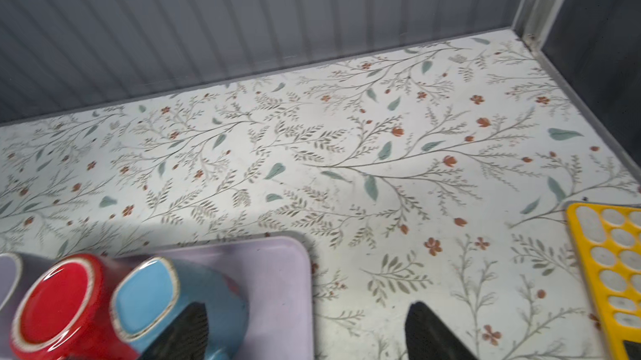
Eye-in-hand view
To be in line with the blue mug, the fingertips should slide 4.0 inches left.
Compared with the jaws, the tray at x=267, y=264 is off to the left.
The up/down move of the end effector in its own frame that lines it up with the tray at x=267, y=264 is 5.9 inches down.
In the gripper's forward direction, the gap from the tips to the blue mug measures 3.4 inches.
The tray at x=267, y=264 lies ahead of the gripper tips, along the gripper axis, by 6.4 inches.
